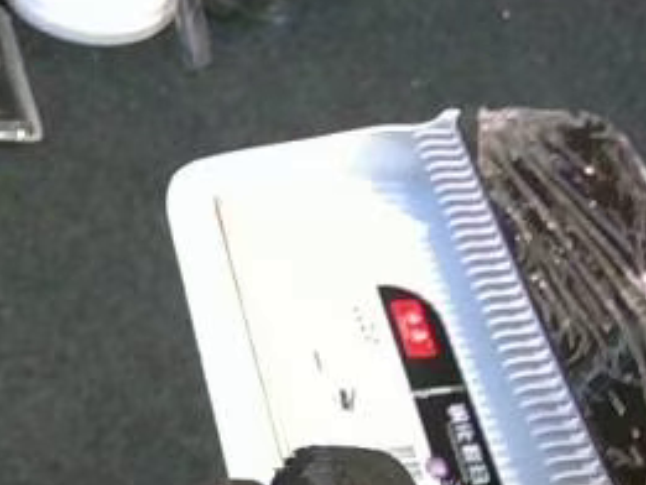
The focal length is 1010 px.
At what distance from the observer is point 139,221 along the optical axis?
0.489 m

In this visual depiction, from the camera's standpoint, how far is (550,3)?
2.310 feet

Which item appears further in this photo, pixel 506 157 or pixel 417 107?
pixel 417 107

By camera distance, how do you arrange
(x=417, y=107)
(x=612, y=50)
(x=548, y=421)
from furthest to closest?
1. (x=612, y=50)
2. (x=417, y=107)
3. (x=548, y=421)

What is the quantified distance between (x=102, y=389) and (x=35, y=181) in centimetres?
11.9

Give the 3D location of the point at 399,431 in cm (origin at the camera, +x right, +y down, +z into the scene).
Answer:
(3.4, 8.5, 44.8)

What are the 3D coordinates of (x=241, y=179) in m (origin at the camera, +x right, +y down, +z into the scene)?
(-0.042, -0.031, 0.518)

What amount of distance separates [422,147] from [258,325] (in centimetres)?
11.3

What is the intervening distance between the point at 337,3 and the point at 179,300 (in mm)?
253

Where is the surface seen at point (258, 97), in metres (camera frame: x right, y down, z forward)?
(-0.036, -0.079, 0.566)

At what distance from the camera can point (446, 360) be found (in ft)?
1.581

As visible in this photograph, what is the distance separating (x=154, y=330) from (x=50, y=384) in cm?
5.5

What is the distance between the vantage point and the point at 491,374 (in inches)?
18.76

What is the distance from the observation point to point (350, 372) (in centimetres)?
46.1

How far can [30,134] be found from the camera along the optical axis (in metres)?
0.497

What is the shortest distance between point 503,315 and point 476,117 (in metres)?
0.108

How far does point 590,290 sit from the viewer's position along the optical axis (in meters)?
0.439

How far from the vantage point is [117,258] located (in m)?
0.471

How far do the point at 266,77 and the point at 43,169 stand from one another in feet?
0.483

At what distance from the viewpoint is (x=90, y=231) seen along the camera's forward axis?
47.7 cm

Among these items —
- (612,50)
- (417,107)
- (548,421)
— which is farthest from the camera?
(612,50)

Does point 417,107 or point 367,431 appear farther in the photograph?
point 417,107
